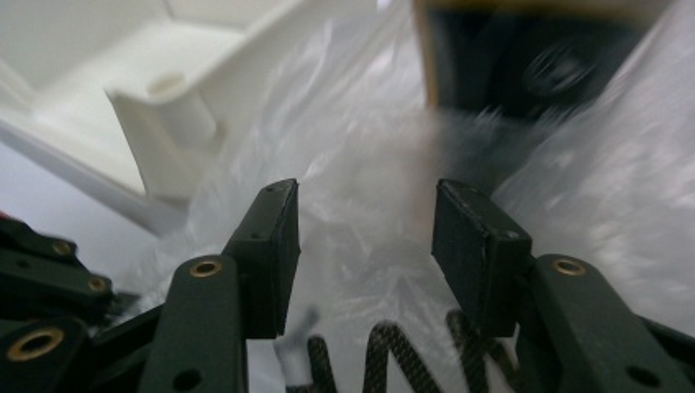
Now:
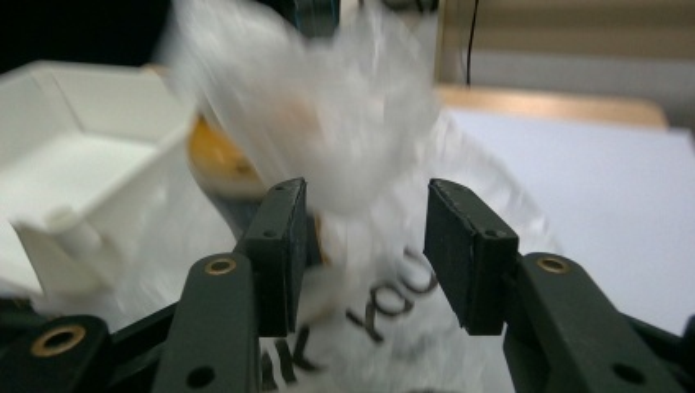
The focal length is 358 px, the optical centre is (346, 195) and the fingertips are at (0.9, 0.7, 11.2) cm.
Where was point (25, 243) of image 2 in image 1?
[122, 121]
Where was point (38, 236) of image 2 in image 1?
[138, 111]
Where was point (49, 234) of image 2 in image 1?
[153, 106]
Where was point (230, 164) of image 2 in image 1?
out of view
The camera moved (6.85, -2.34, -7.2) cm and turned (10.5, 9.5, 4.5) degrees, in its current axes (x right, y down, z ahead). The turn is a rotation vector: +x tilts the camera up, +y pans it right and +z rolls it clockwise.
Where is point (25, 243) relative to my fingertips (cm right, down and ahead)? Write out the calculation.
Match in image 1: (122, 121)
Lens distortion: small
With the camera's turn undone = (122, 121) rotated by (-10.5, -9.5, -4.5) degrees = (31, 205)
Disparity in y = 205 − 243 = -38 px
Pixels from centre = 205 − 195 = 10 px
Depth = (focal length × move down − pixels from centre × move ahead) / disparity = (358 × (-2.34) − 10 × (-7.2)) / (-38) = (-837.72 − (-72)) / (-38) = -765.72 / (-38) = 20.2 cm
Right of the camera ≈ -18.3 cm
Down from the camera ≈ 2.7 cm
Offset = (right, down, depth) − fingertips = (-18.3, 2.7, 20.2) − (0.9, 0.7, 11.2) = (-19.2, 2.0, 9.0) cm
If I closed now, would that point be between the fingertips? no
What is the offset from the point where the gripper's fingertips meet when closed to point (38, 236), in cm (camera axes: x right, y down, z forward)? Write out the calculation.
Match in image 1: (138, 111)
Lens distortion: small
With the camera's turn undone = (138, 111) rotated by (-10.5, -9.5, -4.5) degrees = (51, 193)
Disparity in y = 193 − 236 = -43 px
Pixels from centre = 193 − 195 = -2 px
Depth = (focal length × move down − pixels from centre × move ahead) / disparity = (358 × (-2.34) − (-2) × (-7.2)) / (-43) = (-837.72 − 14.4) / (-43) = -852.12 / (-43) = 19.8 cm
Right of the camera ≈ -17.3 cm
Down from the camera ≈ 2.3 cm
Offset = (right, down, depth) − fingertips = (-17.3, 2.3, 19.8) − (0.9, 0.7, 11.2) = (-18.2, 1.6, 8.6) cm
If I closed now, would that point be between the fingertips? no
